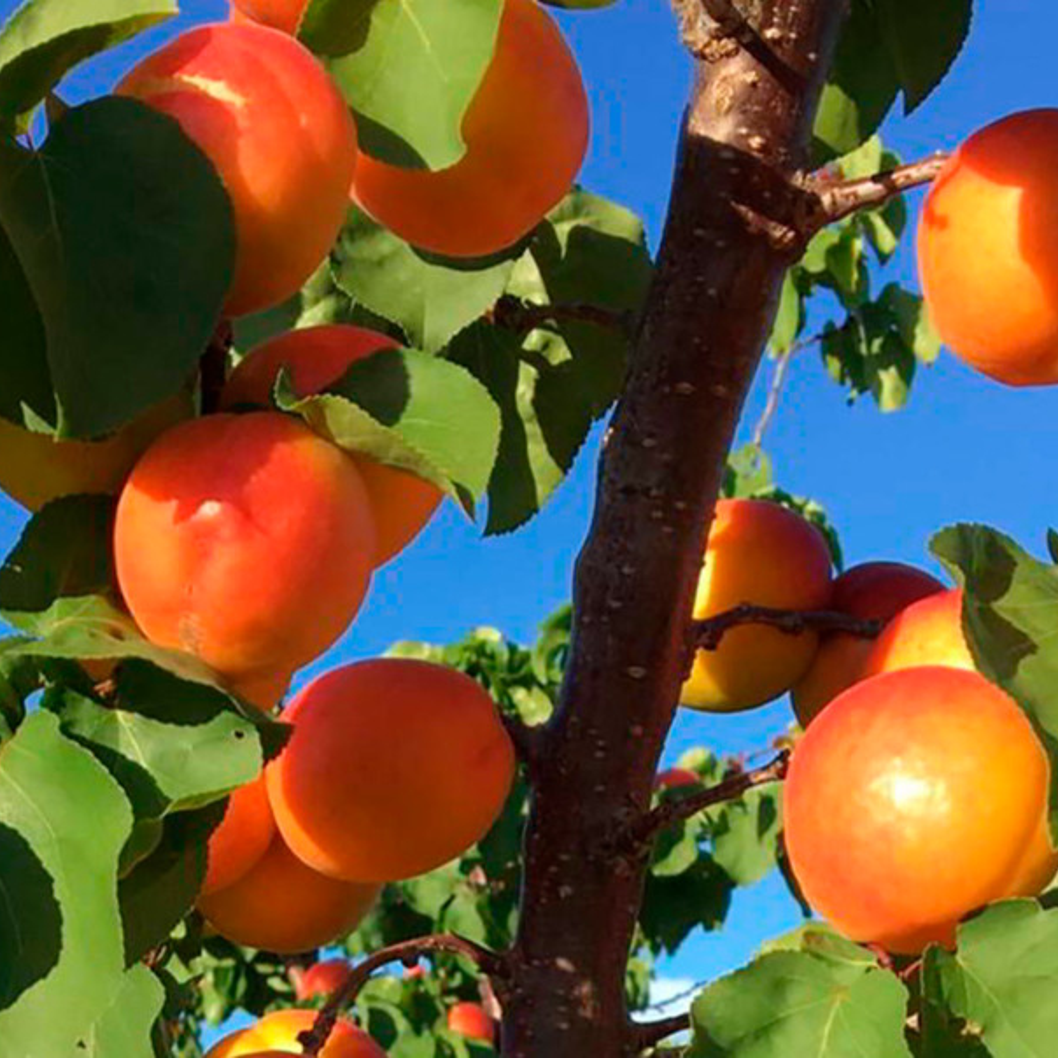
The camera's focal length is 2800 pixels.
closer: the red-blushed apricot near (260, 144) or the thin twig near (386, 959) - The red-blushed apricot
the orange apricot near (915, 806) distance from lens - 49.0 centimeters
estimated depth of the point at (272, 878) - 61.5 centimeters
